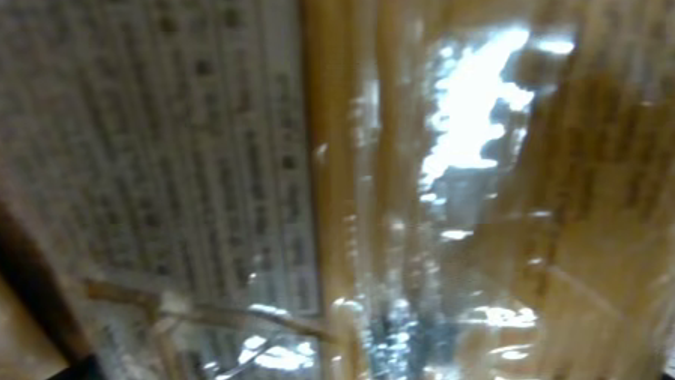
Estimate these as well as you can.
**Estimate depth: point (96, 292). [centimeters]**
Close to 6.0 centimeters.

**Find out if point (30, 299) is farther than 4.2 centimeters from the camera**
Yes.

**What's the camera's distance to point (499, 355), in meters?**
Close to 0.055 meters.

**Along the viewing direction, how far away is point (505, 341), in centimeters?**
About 5.4 centimeters.

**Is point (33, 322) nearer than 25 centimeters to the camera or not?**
Yes.

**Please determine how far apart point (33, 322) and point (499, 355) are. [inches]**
About 3.6 inches, straight-line.

